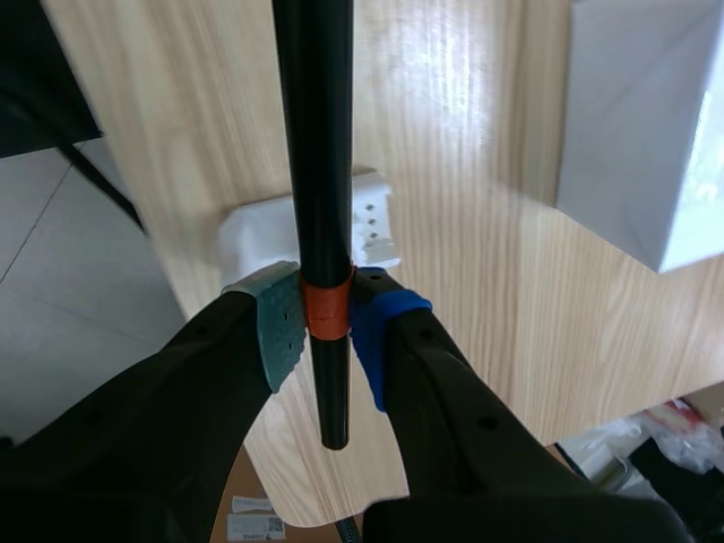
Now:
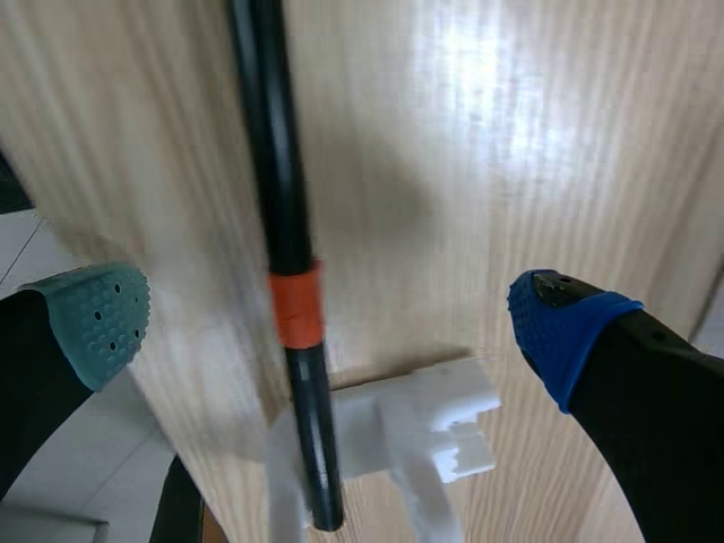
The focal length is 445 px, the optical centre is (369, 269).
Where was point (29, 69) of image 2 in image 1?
out of view
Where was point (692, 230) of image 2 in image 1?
[531, 67]
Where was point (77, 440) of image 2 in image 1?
hidden
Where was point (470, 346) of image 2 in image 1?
[375, 166]
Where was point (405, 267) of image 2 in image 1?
hidden
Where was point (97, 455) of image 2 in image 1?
hidden
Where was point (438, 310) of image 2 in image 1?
hidden
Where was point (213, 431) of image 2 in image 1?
[183, 233]
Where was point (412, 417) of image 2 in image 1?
hidden
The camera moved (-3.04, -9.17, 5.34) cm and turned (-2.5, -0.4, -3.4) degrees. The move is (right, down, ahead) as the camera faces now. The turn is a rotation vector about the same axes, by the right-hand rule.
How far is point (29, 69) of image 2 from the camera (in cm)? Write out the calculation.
Match in image 1: out of view, so can't triangulate
Depth ≈ 9.1 cm
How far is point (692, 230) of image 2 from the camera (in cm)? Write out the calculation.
Match in image 1: (531, 67)
Lens distortion: small
Without the rotation = (531, 67) rotated by (2.5, 0.4, 3.4) degrees = (550, 53)
Shift in y = 53 − 230 = -177 px
Pixels from centre = 53 − 269 = -216 px
Depth = (focal length × move down − pixels from centre × move ahead) ÷ shift = (445 × (-9.17) − (-216) × 5.34) ÷ (-177) = (-4080.65 − (-1153.44)) ÷ (-177) = -2927.21 ÷ (-177) = 16.5 cm
